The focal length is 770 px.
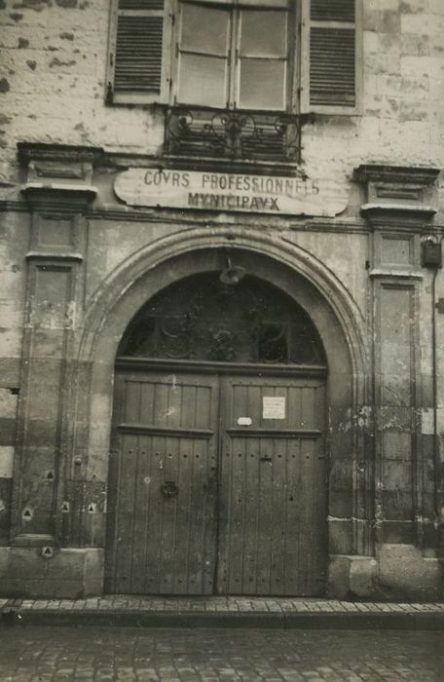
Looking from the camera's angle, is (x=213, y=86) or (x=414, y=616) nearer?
(x=414, y=616)

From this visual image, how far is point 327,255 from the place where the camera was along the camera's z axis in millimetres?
8102

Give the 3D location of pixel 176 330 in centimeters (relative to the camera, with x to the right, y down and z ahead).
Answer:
(-48, -11, 824)

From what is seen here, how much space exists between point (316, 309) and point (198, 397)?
157 centimetres

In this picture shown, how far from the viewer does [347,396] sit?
7988 mm

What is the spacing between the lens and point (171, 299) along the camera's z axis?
830cm

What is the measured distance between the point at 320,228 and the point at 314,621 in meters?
3.90

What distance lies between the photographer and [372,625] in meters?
7.07

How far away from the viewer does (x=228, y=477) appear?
7984mm

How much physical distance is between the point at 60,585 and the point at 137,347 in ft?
8.18

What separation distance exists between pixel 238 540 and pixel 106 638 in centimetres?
187

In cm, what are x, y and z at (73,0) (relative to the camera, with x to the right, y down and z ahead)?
(-159, -365, 825)

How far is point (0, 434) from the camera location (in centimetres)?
760

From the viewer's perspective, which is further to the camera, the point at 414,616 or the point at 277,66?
the point at 277,66

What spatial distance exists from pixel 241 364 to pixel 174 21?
3827 millimetres

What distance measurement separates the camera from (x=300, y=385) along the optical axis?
8.19 meters

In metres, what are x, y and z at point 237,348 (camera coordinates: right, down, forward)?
(0.16, 0.08, 8.29)

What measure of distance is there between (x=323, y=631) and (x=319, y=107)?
5341 millimetres

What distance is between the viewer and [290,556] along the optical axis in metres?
7.90

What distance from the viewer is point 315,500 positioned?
26.2 ft
